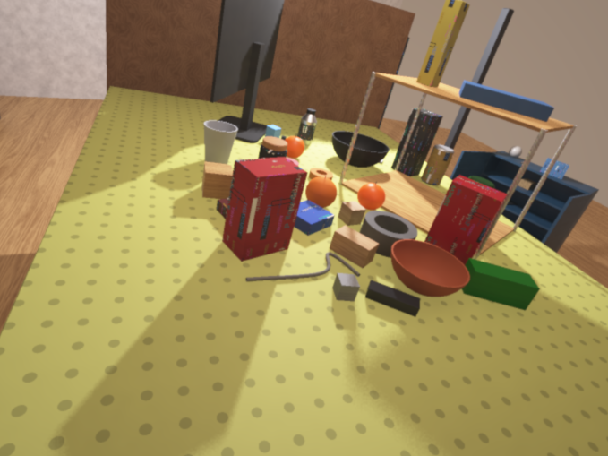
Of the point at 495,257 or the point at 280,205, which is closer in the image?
the point at 280,205

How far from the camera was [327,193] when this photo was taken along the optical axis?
0.865 m

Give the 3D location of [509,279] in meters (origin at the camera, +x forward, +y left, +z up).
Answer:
(0.709, -0.381, -0.094)

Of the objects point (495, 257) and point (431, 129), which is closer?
point (495, 257)

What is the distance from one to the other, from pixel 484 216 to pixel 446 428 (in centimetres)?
41.6

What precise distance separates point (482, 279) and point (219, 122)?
28.22 inches

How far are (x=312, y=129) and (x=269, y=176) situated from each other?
76.2 centimetres

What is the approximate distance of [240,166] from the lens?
60.2cm

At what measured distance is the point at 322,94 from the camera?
1649 mm

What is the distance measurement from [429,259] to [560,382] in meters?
0.283

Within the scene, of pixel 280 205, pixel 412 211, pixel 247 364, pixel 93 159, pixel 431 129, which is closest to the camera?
pixel 247 364

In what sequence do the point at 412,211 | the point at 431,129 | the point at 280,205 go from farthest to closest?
1. the point at 431,129
2. the point at 412,211
3. the point at 280,205

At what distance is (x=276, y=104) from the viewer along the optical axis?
1609 mm

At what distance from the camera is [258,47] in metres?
1.133

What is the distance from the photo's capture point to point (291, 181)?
0.626 metres

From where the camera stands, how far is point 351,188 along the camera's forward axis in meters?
1.046

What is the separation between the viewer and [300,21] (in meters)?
1.463

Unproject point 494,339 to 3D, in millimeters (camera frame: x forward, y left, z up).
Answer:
(631, -313, -183)

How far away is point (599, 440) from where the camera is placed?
50.3cm

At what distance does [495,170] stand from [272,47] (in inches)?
69.96

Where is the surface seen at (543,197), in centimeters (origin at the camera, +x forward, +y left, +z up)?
(219.7, -137.6, 17.9)

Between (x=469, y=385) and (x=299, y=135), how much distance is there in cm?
98.1
